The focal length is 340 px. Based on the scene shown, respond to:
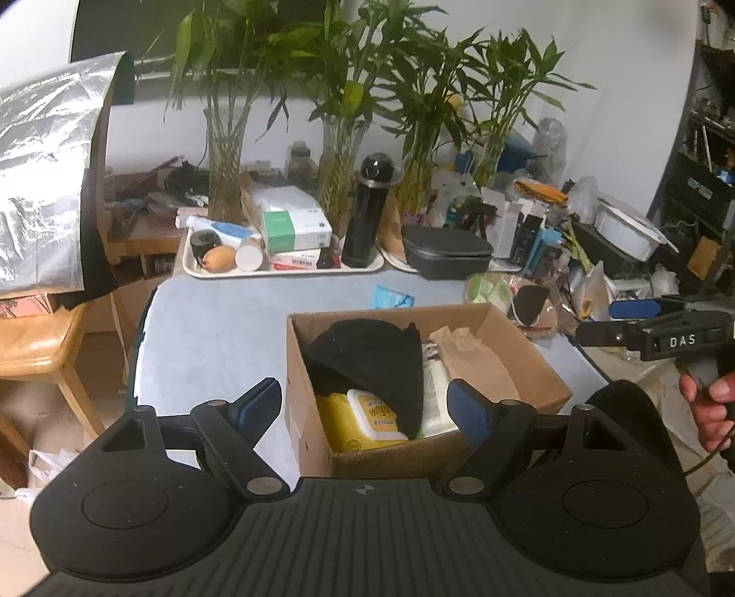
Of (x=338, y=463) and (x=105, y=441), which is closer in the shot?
(x=105, y=441)

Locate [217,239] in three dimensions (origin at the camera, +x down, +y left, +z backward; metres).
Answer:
(-0.135, 0.301, -0.639)

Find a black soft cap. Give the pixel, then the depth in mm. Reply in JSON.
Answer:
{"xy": [367, 358], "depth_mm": 267}

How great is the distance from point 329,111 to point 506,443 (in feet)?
2.413

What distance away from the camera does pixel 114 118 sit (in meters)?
0.831

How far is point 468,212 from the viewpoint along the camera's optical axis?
0.872 m

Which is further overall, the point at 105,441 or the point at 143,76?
the point at 143,76

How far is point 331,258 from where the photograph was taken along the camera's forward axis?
0.691 meters

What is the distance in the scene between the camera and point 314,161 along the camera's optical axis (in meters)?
1.072

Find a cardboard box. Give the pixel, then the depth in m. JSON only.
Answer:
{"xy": [533, 363], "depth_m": 0.351}

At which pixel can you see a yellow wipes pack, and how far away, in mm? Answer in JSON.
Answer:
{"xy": [367, 418], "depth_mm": 313}

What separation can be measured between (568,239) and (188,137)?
1.281 meters

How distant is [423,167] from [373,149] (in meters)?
0.456

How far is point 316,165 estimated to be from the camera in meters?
1.073

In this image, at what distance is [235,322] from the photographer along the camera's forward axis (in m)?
0.527

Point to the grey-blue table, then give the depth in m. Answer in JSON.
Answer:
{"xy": [216, 330], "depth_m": 0.502}

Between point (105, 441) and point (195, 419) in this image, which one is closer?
point (105, 441)

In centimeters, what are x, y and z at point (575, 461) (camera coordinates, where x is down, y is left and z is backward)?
(3.5, -4.8, -6.1)

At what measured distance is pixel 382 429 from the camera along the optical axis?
1.003 ft

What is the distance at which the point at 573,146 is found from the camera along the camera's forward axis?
1260 mm

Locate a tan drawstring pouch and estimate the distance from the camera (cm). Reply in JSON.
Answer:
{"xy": [473, 363], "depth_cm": 36.0}

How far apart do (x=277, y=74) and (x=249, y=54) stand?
101mm
